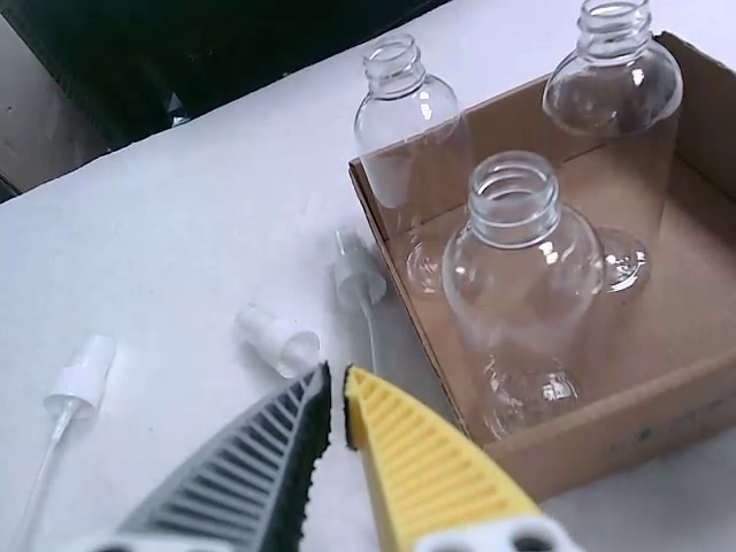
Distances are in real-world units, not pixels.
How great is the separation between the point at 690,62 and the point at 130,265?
31.2 centimetres

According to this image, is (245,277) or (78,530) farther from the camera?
(245,277)

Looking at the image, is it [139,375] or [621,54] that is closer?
[621,54]

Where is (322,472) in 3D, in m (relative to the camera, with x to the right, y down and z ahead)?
(-0.018, 0.075, 0.202)

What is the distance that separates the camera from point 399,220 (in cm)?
22.1

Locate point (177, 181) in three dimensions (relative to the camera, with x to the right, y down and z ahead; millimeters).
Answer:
(-133, -67, 362)

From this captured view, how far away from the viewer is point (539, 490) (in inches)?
6.39

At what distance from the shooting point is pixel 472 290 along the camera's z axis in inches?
5.18

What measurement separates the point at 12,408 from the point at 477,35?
14.41 inches

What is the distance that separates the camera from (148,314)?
0.285 m

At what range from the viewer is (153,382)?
25.3 cm

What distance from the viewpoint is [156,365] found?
0.852 ft

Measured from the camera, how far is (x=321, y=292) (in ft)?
0.848

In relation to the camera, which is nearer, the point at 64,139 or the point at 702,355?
the point at 702,355

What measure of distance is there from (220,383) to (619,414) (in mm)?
172

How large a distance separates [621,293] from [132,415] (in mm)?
224

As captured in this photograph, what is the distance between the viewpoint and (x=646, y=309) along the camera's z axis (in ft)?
0.673

